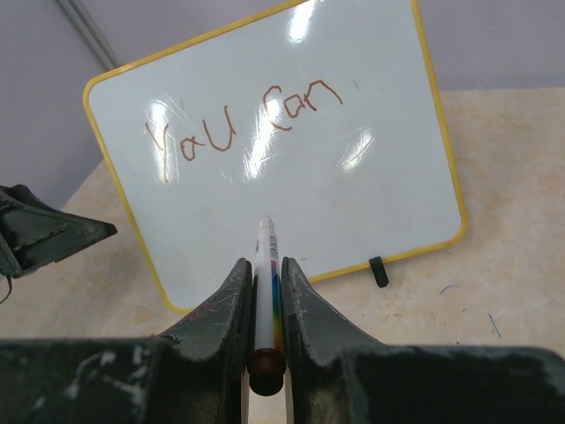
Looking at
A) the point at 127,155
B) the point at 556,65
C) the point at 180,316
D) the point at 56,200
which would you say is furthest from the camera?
the point at 56,200

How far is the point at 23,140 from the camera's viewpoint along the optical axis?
0.70 meters

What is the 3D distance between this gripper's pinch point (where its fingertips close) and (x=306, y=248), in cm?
27.1

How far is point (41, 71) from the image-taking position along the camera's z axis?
2.350 feet

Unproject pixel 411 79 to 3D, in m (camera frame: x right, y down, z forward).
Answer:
(0.125, -0.128, 0.368)

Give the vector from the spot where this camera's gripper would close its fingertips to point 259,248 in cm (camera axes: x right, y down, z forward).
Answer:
(-0.5, -0.6, 1.6)

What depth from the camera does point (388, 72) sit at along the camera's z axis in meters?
0.37

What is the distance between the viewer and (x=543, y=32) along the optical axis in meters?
0.50

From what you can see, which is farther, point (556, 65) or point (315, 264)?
point (556, 65)

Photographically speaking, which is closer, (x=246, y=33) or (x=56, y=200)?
(x=246, y=33)

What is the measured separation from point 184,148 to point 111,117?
85mm

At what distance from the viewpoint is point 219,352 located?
61mm

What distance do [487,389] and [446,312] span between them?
0.39m

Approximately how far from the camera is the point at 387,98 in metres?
0.37

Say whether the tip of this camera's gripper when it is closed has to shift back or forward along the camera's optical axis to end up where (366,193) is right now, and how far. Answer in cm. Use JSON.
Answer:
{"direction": "forward", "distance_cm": 24.9}

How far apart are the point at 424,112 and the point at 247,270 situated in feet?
1.03

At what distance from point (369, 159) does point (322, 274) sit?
13.4 centimetres

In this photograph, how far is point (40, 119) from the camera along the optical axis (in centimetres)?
72.3

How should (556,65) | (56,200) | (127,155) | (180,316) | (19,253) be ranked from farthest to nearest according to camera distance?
(56,200)
(556,65)
(180,316)
(127,155)
(19,253)

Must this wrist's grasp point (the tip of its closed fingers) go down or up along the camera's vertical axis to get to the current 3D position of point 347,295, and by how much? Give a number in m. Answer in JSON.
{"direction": "down", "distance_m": 0.073}

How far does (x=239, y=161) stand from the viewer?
1.322 feet

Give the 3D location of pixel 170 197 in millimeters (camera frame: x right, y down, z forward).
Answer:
(-123, -16, 419)

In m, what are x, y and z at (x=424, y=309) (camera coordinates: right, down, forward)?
(0.147, 0.101, 0.394)

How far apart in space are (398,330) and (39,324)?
50.3cm

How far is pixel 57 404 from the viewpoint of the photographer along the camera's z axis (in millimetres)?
30

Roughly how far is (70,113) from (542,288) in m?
0.85

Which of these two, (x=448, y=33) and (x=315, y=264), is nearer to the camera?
(x=315, y=264)
